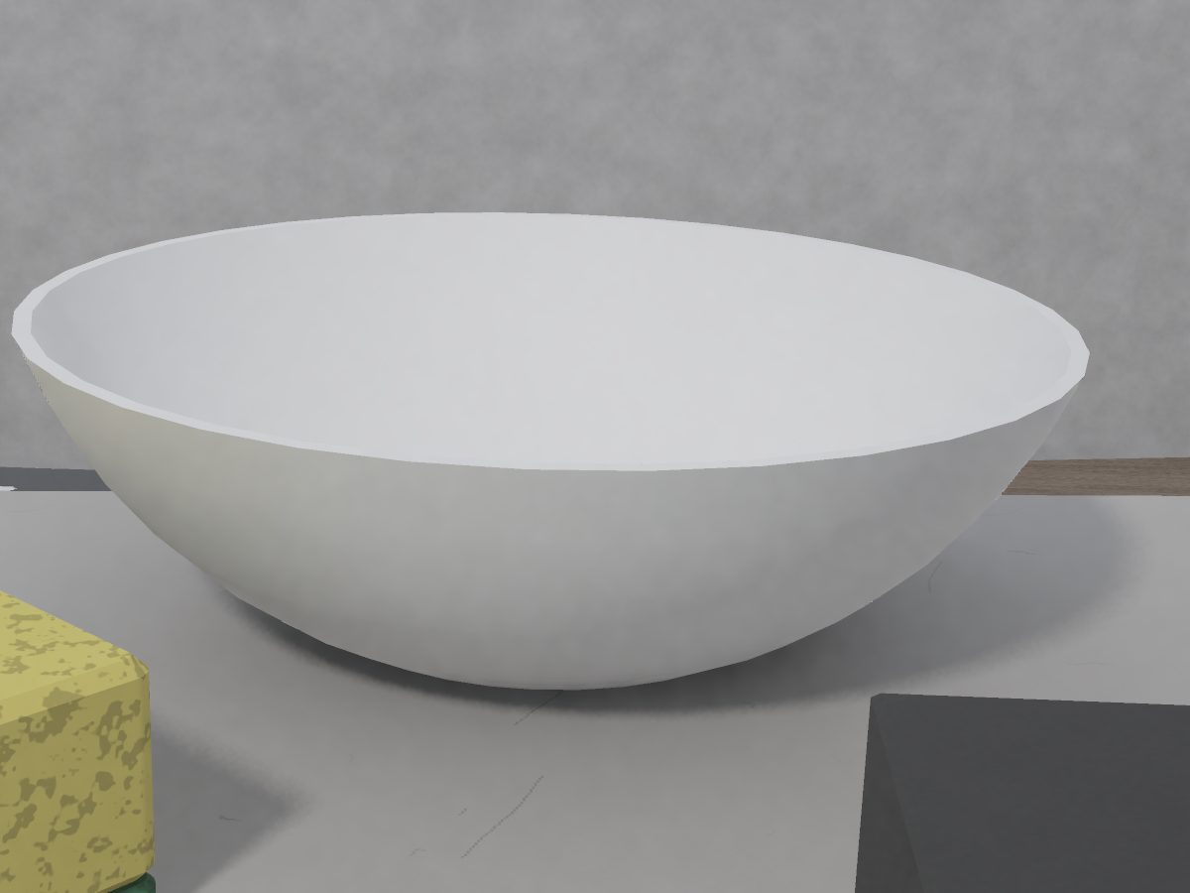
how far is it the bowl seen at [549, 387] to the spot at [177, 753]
15.0 cm
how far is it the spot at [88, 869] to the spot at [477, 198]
249.2 cm
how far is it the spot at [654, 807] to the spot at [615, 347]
16.0 cm
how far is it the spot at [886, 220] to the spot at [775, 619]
256.3 cm
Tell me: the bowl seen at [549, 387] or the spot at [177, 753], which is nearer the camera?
the spot at [177, 753]
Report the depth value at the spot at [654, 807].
29.5 cm
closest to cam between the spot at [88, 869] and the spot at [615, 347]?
the spot at [88, 869]
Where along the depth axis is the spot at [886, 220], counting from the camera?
281.9 cm
